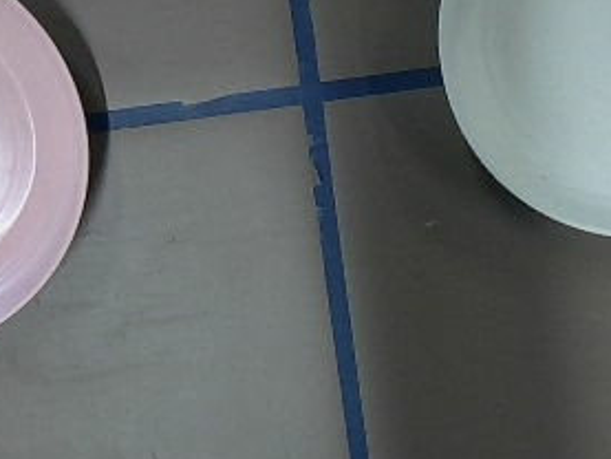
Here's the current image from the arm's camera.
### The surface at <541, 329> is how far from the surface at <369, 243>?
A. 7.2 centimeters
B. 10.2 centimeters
B.

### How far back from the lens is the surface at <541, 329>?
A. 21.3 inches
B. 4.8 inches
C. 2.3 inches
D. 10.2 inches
A.

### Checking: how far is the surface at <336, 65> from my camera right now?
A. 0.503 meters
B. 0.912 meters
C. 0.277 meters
A.

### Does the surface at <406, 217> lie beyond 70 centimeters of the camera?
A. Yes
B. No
B.

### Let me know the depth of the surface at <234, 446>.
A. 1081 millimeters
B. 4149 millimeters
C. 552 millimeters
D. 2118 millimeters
C.

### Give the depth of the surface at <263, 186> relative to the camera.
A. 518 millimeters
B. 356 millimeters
A.

